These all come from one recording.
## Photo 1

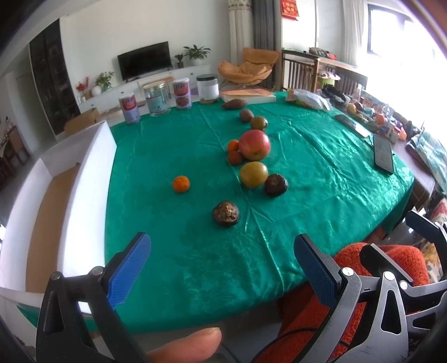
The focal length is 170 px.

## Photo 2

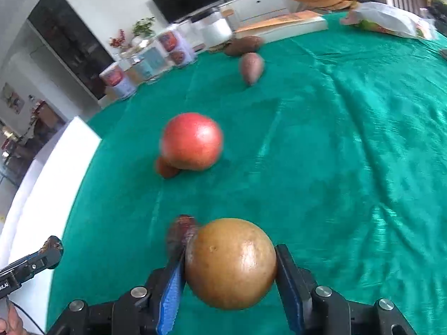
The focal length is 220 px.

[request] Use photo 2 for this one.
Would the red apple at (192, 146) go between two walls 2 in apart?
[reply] no
